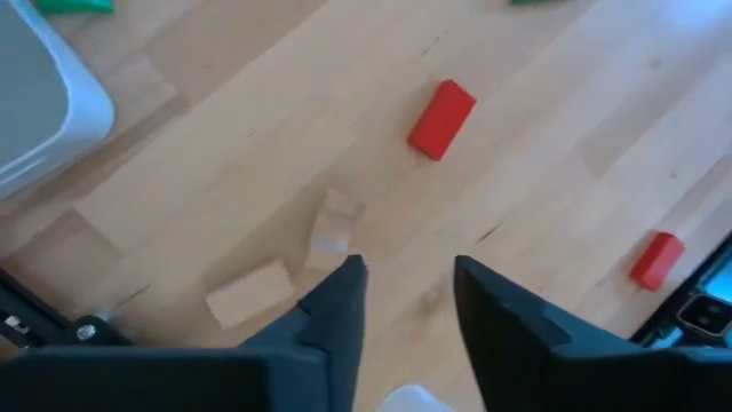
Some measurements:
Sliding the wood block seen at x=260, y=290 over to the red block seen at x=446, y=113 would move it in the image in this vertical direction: up.
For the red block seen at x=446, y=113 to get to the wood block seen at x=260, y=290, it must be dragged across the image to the left.
